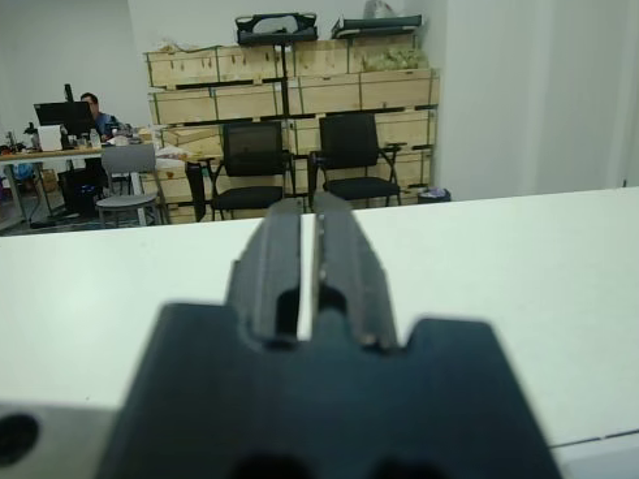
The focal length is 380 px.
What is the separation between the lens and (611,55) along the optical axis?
2.095 metres

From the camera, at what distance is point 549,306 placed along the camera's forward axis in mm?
350

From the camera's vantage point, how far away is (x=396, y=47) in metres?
2.591

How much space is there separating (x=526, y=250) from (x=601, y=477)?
0.342m

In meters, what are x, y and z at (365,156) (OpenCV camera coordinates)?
(0.281, -0.513, 2.397)

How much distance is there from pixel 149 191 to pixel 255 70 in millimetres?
1103

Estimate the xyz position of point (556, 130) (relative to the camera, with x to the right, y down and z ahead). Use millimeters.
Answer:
(1367, -629, 2284)

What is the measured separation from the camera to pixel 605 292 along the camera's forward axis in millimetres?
368

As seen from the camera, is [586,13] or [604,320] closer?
[604,320]

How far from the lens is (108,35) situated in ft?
12.483

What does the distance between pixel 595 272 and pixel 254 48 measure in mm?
2565

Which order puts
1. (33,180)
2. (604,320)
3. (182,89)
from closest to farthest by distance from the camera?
(604,320), (182,89), (33,180)

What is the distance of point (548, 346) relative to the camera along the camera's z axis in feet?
0.960

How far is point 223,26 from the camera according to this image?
2.723 m

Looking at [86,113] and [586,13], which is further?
[86,113]

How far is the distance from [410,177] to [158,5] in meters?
2.145

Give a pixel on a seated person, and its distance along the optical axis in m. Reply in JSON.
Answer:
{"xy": [90, 109], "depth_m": 3.031}

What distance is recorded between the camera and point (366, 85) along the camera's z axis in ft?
8.295
